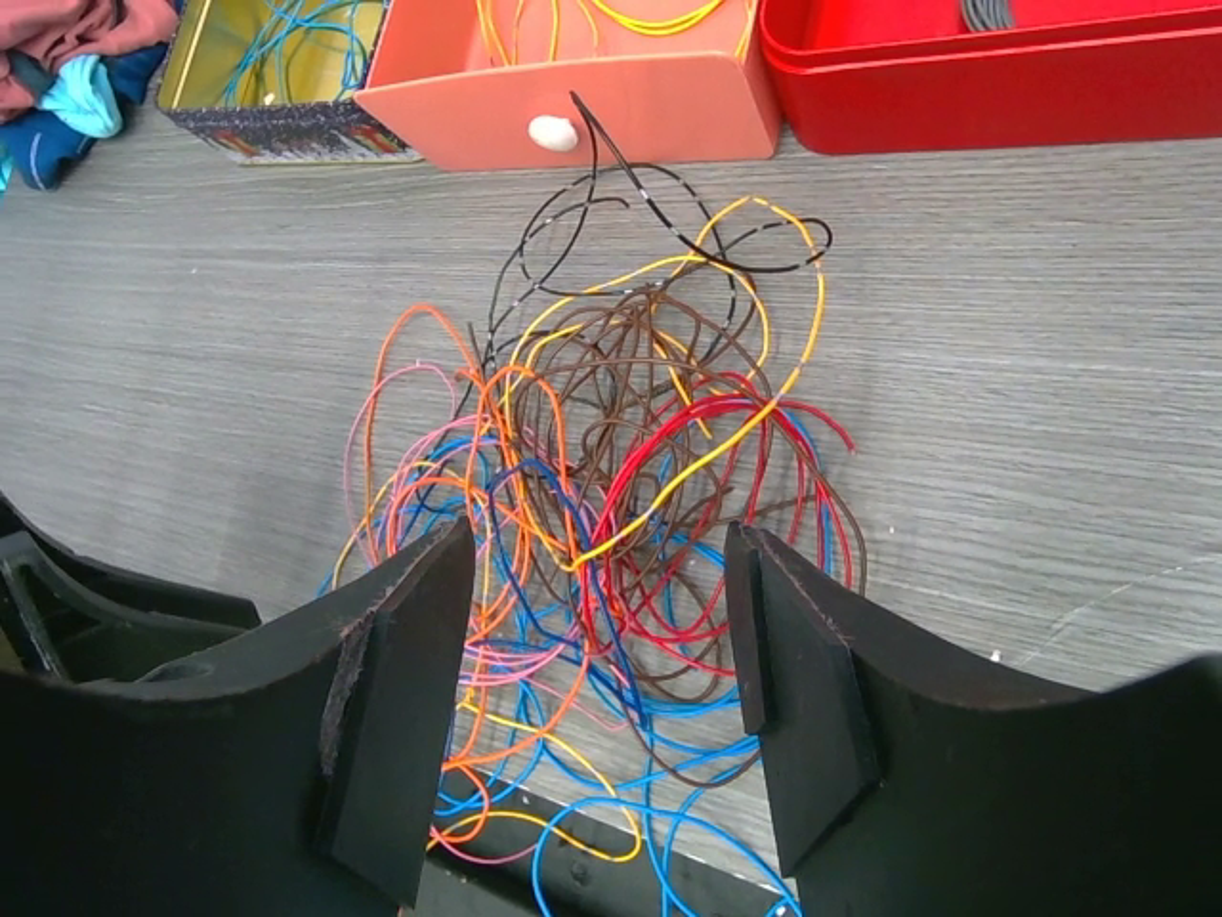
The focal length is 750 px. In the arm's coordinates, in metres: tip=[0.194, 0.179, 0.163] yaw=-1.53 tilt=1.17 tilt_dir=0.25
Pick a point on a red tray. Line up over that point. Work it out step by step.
Red tray: at (871, 75)
Going straight down, the gripper lands at: (784, 596)
Offset right in the image ≈ 0.053 m
Offset up in the image ≈ 0.169 m
Image right, in the arm's axes = (cos(yaw), sin(yaw)) = (cos(-1.53), sin(-1.53)) = (0.041, -0.999)
Image up, in the arm's axes = (-sin(yaw), cos(yaw)) = (0.999, 0.041)
Move = offset right × image right + offset up × image up = 0.053 × (0.041, -0.999) + 0.169 × (0.999, 0.041) = (0.171, -0.046) m
Goal = tip + move = (0.194, 0.179) + (0.171, -0.046) = (0.365, 0.133) m
Length of the move = √(0.171² + (-0.046)²) = 0.177 m
Lined up before moving (within 0.02 m)? 0.177 ≥ 0.02, so no
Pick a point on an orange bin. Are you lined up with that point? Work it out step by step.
Orange bin: at (468, 119)
Going straight down, the gripper lands at: (784, 596)
Offset right in the image ≈ -0.119 m
Offset up in the image ≈ 0.212 m
Image right, in the arm's axes = (cos(yaw), sin(yaw)) = (cos(-1.53), sin(-1.53)) = (0.041, -0.999)
Image up, in the arm's axes = (-sin(yaw), cos(yaw)) = (0.999, 0.041)
Move = offset right × image right + offset up × image up = -0.119 × (0.041, -0.999) + 0.212 × (0.999, 0.041) = (0.207, 0.128) m
Goal = tip + move = (0.194, 0.179) + (0.207, 0.128) = (0.401, 0.307) m
Length of the move = √(0.207² + 0.128²) = 0.243 m
Lined up (within 0.02 m)? 0.243 ≥ 0.02, so no
